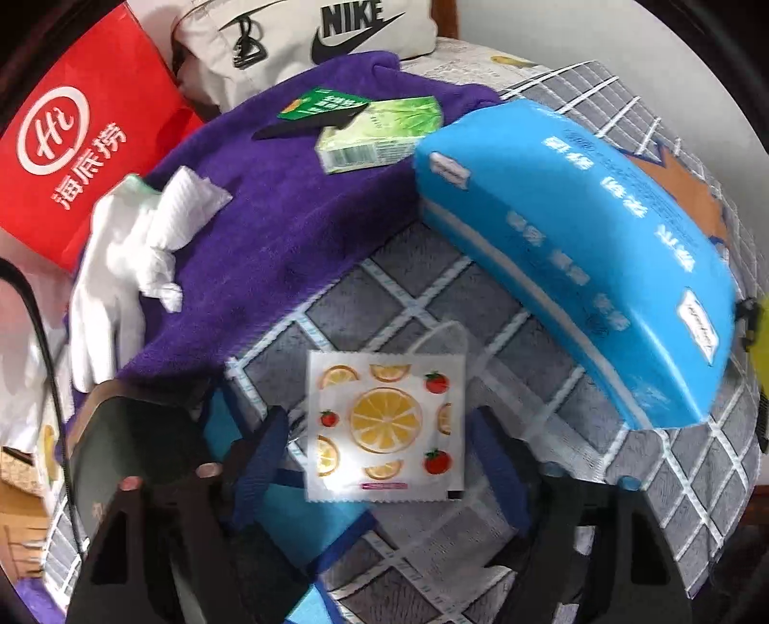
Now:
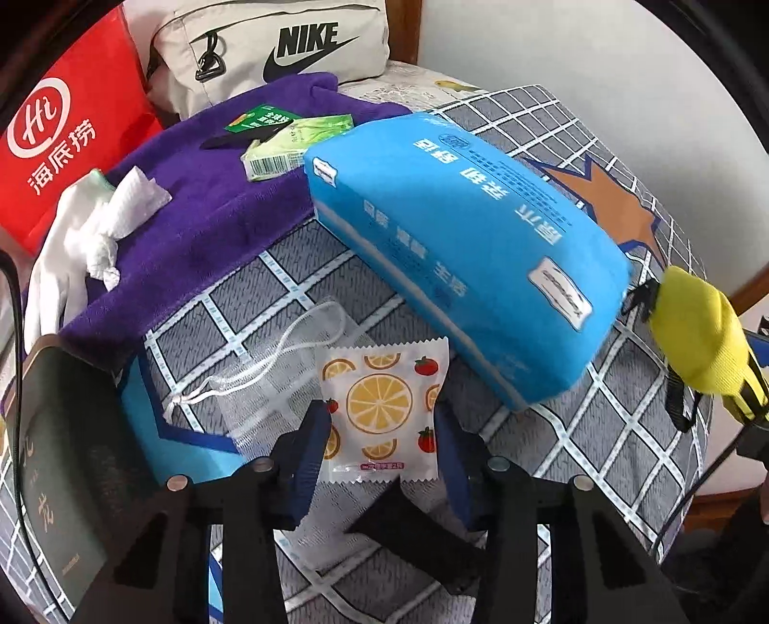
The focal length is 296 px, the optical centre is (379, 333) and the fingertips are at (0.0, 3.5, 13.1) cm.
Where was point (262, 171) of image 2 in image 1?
[343, 162]
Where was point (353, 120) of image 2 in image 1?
[439, 103]
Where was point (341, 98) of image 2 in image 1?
[410, 78]
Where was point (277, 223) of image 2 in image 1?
[379, 226]
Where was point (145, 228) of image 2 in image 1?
[204, 234]
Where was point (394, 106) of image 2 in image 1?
[480, 88]
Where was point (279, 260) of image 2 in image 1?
[387, 270]
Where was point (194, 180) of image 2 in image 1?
[255, 176]
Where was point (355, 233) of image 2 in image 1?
[480, 240]
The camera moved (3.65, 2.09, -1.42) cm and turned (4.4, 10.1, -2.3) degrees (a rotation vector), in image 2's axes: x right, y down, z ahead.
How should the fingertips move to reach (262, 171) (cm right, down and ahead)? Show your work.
In image 1: (343, 162)
Lens distortion: too large to triangulate
Estimated depth: about 17.2 cm
Right of the camera: about -8.2 cm
Down from the camera: about -11.3 cm
From the fingertips = (right, down, depth) - fingertips = (-8.2, -11.3, 17.2) - (0.0, 3.5, 13.1) = (-8.2, -14.8, 4.1) cm
Between the fingers? no
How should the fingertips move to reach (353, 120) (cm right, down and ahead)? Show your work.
In image 1: (439, 103)
Lens distortion: too large to triangulate
Estimated depth: about 18.7 cm
Right of the camera: about -2.0 cm
Down from the camera: about -16.7 cm
From the fingertips = (right, down, depth) - fingertips = (-2.0, -16.7, 18.7) - (0.0, 3.5, 13.1) = (-2.0, -20.2, 5.6) cm
Between the fingers? no
